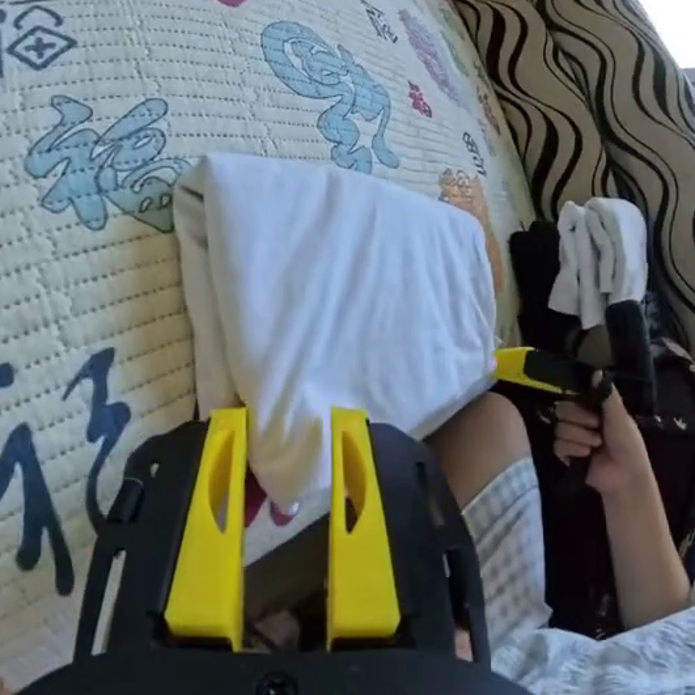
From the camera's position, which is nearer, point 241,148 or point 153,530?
point 153,530

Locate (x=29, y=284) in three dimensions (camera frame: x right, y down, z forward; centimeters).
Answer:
(-10.6, -2.6, 9.4)

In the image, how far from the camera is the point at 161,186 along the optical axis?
13.4 cm

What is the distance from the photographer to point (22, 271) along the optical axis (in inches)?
3.63

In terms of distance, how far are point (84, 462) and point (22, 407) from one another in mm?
30

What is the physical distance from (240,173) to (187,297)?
54mm

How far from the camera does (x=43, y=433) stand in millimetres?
93

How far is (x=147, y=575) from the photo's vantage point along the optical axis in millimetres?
56

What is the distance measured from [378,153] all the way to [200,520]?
262mm

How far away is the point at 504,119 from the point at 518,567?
747 mm

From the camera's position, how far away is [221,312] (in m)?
0.134

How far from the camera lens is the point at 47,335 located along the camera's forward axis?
98 mm

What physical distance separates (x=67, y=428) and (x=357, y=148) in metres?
0.235

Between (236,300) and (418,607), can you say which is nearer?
(418,607)

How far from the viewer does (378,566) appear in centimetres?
6.7

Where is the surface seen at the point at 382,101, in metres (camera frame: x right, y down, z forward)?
(0.035, -0.200, 0.268)

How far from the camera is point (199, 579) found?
0.058 m

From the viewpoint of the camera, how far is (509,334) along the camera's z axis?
450 mm

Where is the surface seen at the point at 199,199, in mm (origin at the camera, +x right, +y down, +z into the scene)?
(-57, -61, 134)

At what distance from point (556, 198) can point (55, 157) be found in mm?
764

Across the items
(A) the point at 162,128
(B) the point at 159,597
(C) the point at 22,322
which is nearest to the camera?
(B) the point at 159,597

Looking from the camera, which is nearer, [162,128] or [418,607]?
[418,607]

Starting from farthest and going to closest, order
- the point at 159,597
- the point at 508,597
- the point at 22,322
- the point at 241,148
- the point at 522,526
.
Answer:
the point at 522,526, the point at 508,597, the point at 241,148, the point at 22,322, the point at 159,597
